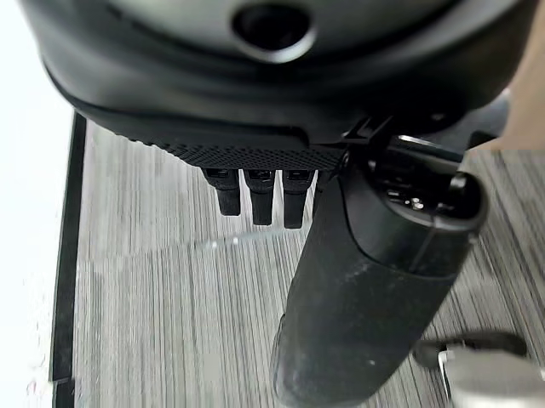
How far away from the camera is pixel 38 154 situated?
0.614 m

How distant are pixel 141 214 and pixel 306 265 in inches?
25.20

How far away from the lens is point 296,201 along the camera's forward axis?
14.9 centimetres

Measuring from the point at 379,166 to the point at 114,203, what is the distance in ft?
2.373

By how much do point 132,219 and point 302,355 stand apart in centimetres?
64.4

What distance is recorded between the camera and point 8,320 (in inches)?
18.92

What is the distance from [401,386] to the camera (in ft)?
1.573

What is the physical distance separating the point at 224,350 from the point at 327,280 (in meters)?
0.528

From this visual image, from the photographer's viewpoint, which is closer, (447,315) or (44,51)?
(44,51)

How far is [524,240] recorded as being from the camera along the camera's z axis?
1.751 ft

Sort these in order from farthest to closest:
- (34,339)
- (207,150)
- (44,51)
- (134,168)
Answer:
(134,168)
(34,339)
(207,150)
(44,51)

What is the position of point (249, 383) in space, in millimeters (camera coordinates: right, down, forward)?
(-66, 323, 491)

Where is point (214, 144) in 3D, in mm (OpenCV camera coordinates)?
(-19, -19, 70)

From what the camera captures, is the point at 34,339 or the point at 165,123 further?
the point at 34,339

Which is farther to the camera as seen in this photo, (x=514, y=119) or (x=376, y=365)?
(x=514, y=119)

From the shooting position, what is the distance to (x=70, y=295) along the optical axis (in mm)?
561

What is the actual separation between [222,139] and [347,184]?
0.112 ft

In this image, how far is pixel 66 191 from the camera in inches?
24.94

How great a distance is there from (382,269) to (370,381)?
0.157 feet

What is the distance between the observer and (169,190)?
64.0 centimetres

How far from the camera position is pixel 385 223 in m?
0.060

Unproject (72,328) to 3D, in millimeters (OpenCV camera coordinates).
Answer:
(-447, 242, 542)

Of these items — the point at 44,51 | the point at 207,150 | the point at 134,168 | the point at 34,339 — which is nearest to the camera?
the point at 44,51
